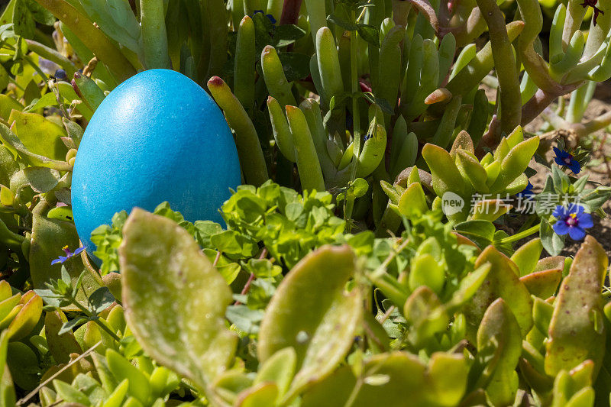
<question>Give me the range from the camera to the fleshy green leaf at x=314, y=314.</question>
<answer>204 mm</answer>
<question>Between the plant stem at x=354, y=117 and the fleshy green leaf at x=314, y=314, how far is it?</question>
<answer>110 mm</answer>
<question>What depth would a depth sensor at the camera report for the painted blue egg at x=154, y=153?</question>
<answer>267 mm</answer>
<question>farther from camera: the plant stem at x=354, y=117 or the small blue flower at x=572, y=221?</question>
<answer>the plant stem</answer>
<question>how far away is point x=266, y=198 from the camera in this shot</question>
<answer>236 mm</answer>
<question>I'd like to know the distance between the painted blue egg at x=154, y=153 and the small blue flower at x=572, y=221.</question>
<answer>117 mm</answer>
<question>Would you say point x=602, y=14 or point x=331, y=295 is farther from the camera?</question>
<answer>point x=602, y=14</answer>
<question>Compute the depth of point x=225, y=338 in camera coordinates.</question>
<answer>207 mm</answer>
